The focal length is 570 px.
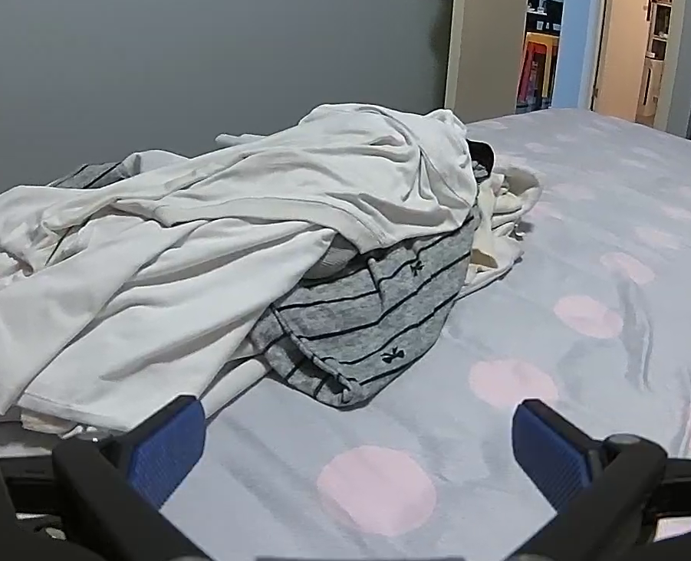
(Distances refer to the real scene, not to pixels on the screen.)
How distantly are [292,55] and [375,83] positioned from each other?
0.402 metres

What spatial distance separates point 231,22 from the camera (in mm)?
1681

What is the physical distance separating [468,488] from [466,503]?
1.4 cm

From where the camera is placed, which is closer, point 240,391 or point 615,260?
point 240,391

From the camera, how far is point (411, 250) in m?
0.534

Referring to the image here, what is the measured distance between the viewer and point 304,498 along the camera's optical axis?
337mm

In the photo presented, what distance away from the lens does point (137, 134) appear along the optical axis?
1.641m

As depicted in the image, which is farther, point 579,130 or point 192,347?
point 579,130

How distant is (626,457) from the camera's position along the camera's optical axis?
0.273ft

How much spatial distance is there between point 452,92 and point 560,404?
2.088 meters

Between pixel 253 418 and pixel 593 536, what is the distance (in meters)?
0.357

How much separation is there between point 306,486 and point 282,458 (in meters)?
0.029

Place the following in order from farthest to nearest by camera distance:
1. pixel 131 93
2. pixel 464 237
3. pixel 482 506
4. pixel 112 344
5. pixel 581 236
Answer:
1. pixel 131 93
2. pixel 581 236
3. pixel 464 237
4. pixel 112 344
5. pixel 482 506

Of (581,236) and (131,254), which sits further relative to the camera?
(581,236)

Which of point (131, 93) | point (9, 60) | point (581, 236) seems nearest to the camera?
point (581, 236)

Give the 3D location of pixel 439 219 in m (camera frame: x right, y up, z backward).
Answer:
(0.093, 0.061, -0.562)

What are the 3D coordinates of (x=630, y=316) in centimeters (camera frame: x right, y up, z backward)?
(29.0, -3.7, -53.2)

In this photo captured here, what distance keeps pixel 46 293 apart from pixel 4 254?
0.375ft

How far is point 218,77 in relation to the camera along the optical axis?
1.732 m

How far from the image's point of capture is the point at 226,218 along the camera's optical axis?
0.473 meters

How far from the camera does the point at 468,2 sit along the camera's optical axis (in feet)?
6.969

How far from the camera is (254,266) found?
0.451 metres

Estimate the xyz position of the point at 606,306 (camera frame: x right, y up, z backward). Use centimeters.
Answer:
(26.8, -2.7, -54.7)
